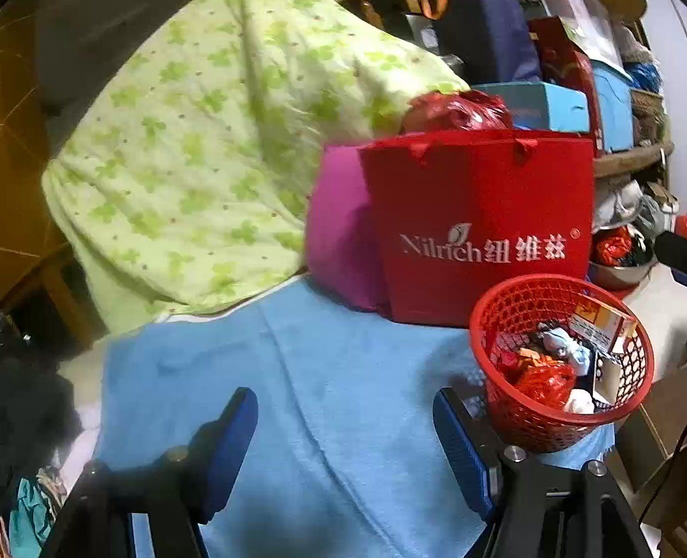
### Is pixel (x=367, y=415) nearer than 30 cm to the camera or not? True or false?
False

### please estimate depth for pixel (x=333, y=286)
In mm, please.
691 mm

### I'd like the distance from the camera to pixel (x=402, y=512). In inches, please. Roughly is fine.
10 in

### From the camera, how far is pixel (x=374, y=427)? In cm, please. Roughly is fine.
38 cm

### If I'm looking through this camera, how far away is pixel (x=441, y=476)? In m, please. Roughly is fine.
0.29 m

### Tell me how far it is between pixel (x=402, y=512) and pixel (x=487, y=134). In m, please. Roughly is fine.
0.56 m

